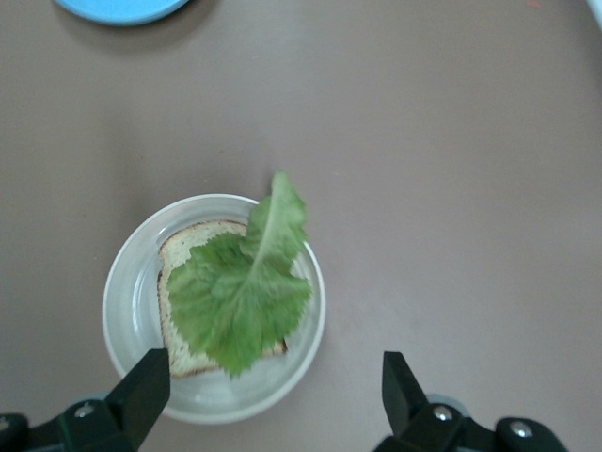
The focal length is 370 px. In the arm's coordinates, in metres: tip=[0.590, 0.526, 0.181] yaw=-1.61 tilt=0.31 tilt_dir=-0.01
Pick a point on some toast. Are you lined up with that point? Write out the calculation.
Toast: at (174, 251)
Going straight down, the gripper lands at: (292, 328)
Error right in the picture ~ -0.112 m
Error up in the picture ~ 0.072 m
Picture right, in the arm's axes = (cos(yaw), sin(yaw)) = (cos(-1.61), sin(-1.61)) = (-0.039, -0.999)
Picture up, in the arm's axes = (-sin(yaw), cos(yaw)) = (0.999, -0.039)
Move = error right * picture right + error up * picture up = -0.112 * (-0.039, -0.999) + 0.072 * (0.999, -0.039) = (0.076, 0.109) m
Goal = tip + move = (0.590, 0.526) + (0.076, 0.109) = (0.666, 0.635) m
Length of the move = sqrt(0.076**2 + 0.109**2) = 0.133 m
Lined up (within 0.02 m)? 0.133 >= 0.02, so no
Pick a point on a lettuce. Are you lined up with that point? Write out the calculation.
Lettuce: at (237, 300)
Going straight down, the gripper lands at: (292, 328)
Error right in the picture ~ -0.048 m
Error up in the picture ~ 0.025 m
Picture right, in the arm's axes = (cos(yaw), sin(yaw)) = (cos(-1.61), sin(-1.61)) = (-0.039, -0.999)
Picture up, in the arm's axes = (-sin(yaw), cos(yaw)) = (0.999, -0.039)
Move = error right * picture right + error up * picture up = -0.048 * (-0.039, -0.999) + 0.025 * (0.999, -0.039) = (0.027, 0.047) m
Goal = tip + move = (0.590, 0.526) + (0.027, 0.047) = (0.617, 0.573) m
Length of the move = sqrt(0.027**2 + 0.047**2) = 0.054 m
Lined up (within 0.02 m)? 0.054 >= 0.02, so no
